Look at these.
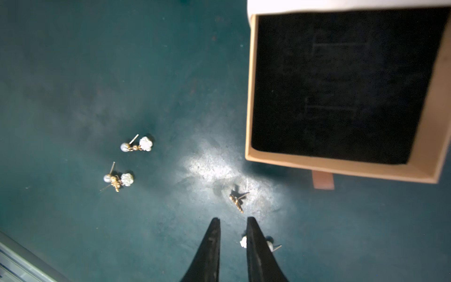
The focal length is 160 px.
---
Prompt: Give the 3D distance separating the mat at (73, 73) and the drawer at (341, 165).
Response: About 23.3 cm, straight-line.

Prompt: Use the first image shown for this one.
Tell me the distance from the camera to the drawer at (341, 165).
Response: 8.7 cm.

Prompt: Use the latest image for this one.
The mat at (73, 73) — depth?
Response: Looks like 15.2 cm.

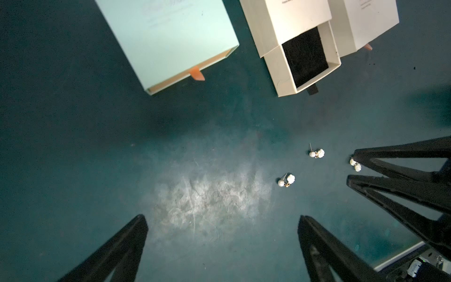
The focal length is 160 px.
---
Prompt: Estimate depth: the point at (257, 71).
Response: Close to 18.9 cm.

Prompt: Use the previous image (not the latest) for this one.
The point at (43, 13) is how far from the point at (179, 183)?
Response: Estimated: 19.4 cm.

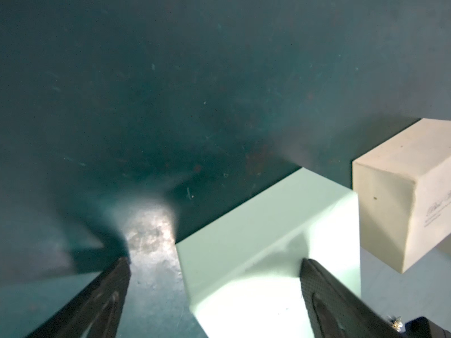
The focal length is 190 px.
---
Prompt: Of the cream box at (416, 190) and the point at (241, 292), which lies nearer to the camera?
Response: The point at (241, 292) is closer to the camera.

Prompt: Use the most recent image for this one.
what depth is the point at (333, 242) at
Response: 10.0 cm, roughly.

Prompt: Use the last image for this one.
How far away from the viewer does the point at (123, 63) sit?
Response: Roughly 7.0 cm.

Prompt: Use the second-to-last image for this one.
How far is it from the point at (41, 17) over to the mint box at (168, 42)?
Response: About 10.4 cm, straight-line.

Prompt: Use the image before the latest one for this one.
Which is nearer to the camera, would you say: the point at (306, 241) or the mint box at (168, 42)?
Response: The point at (306, 241) is closer.

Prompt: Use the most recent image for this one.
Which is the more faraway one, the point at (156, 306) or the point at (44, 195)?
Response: The point at (156, 306) is more distant.

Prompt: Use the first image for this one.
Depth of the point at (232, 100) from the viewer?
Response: Maybe 12.3 cm.

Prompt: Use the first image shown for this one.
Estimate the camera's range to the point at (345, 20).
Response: Roughly 8.3 cm from the viewpoint.

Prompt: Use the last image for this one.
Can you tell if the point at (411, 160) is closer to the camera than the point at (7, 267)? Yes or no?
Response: no

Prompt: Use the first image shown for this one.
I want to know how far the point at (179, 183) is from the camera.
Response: Depth: 14.9 cm.

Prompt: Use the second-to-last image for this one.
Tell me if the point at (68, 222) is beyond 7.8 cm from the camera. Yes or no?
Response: yes

